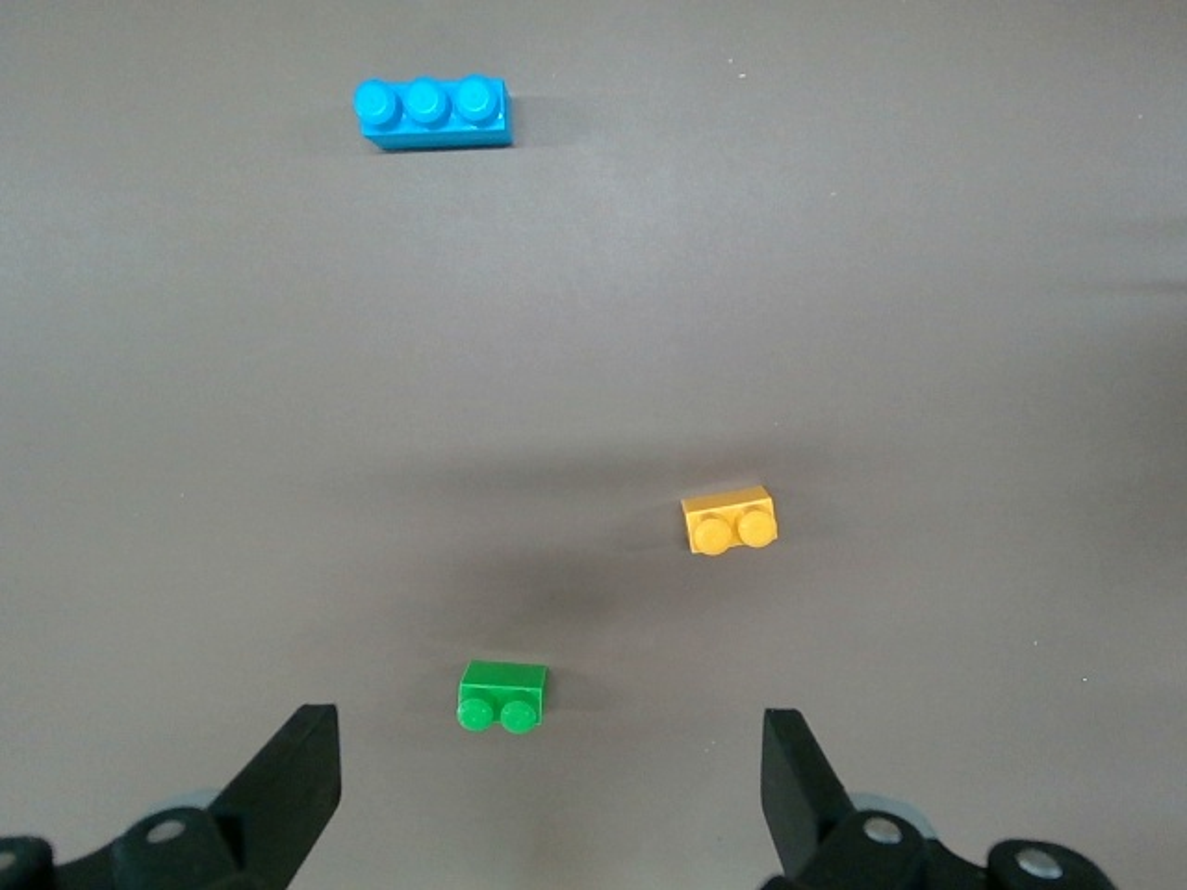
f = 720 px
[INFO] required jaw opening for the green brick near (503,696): 2.5 inches
